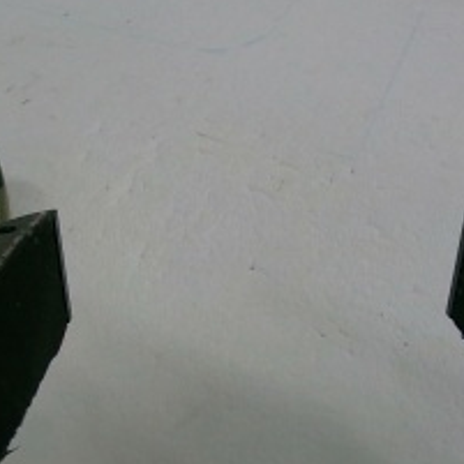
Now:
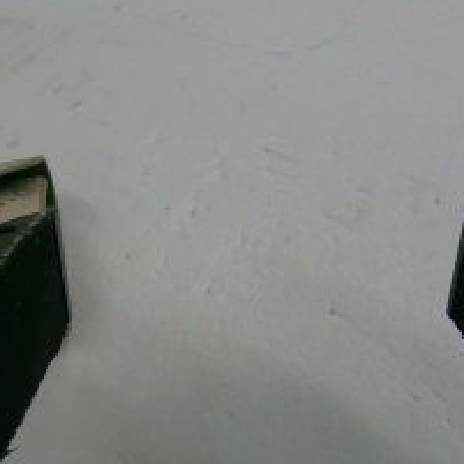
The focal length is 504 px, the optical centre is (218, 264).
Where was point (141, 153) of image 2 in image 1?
[85, 141]
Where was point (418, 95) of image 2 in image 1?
[341, 82]
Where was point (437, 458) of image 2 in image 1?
[338, 381]
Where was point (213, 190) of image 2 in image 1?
[150, 170]
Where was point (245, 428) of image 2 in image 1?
[170, 365]
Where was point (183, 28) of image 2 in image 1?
[128, 31]
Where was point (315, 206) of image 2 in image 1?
[241, 180]
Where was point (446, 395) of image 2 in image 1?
[349, 331]
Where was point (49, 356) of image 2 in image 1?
on the gripper
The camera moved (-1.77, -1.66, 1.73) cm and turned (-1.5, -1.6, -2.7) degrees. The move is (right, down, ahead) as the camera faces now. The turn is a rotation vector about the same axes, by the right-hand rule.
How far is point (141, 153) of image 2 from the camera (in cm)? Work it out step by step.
In image 1: (85, 141)
Lens distortion: small
With the camera's turn undone = (85, 141) rotated by (1.5, 1.6, 2.7) degrees = (105, 122)
Disparity in x = 105 − 141 = -36 px
Pixels from centre = 105 − 218 = -113 px
Depth = (focal length × move right − pixels from centre × move ahead) ÷ disparity = (504 × (-1.77) − (-113) × 1.73) ÷ (-36) = (-892.08 − (-195.49)) ÷ (-36) = -696.59 ÷ (-36) = 19.3 cm
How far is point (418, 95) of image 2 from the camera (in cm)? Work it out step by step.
In image 1: (341, 82)
Lens distortion: small
With the camera's turn undone = (341, 82) rotated by (1.5, 1.6, 2.7) degrees = (366, 72)
Disparity in x = 366 − 418 = -52 px
Pixels from centre = 366 − 218 = 148 px
Depth = (focal length × move right − pixels from centre × move ahead) ÷ disparity = (504 × (-1.77) − 148 × 1.73) ÷ (-52) = (-892.08 − 256.04) ÷ (-52) = -1148.12 ÷ (-52) = 22.1 cm
